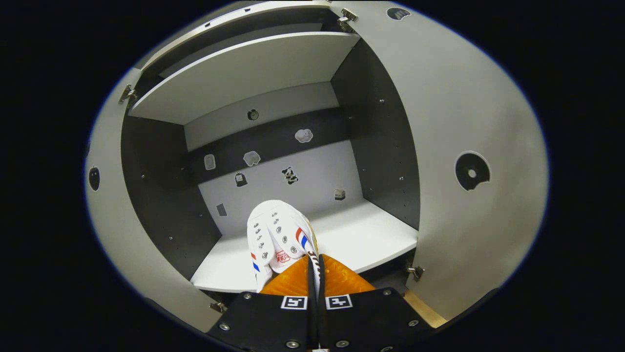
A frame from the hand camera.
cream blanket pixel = Not in the image
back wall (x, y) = x=288, y=173
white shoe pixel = x=276, y=234
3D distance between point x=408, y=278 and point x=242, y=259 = 38.6 centimeters
